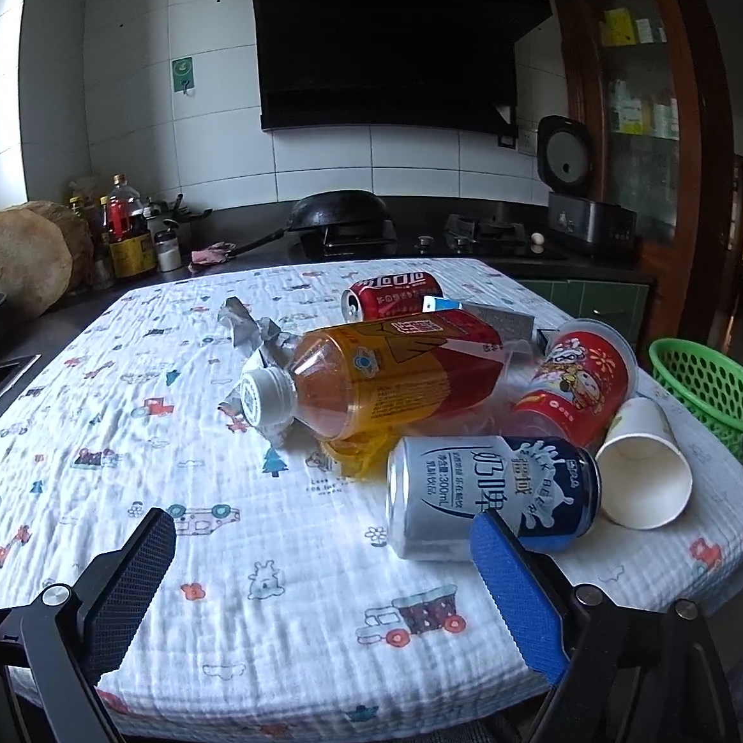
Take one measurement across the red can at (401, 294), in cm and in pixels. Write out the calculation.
True size ≈ 12.5 cm
Endpoints: (341, 303), (441, 289)
Size in pixels = sqrt((441 - 341)^2 + (303 - 289)^2) = 101 px
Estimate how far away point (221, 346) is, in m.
0.49
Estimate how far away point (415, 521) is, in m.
0.18
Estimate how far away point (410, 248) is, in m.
0.99
